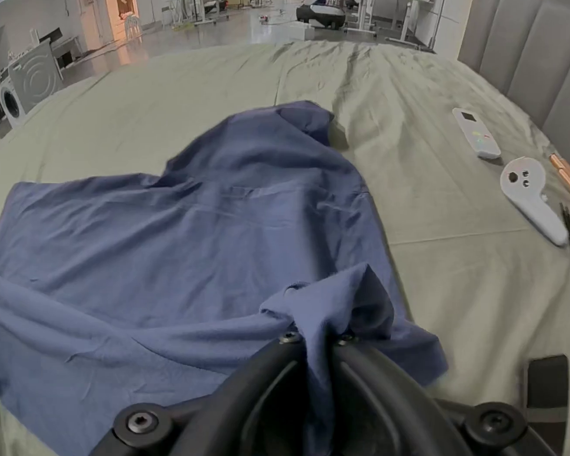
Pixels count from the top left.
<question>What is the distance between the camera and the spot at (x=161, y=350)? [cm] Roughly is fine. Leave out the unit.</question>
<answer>16</answer>
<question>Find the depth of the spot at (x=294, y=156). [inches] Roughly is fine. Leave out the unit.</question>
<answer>10</answer>
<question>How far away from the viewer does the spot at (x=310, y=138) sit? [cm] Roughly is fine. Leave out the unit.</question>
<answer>26</answer>
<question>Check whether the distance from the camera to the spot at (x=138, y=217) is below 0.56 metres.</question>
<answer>yes</answer>
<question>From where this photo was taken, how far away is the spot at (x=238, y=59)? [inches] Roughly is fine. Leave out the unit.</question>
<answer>21</answer>
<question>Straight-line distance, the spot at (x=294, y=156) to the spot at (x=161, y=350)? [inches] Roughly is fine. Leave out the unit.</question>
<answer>8</answer>
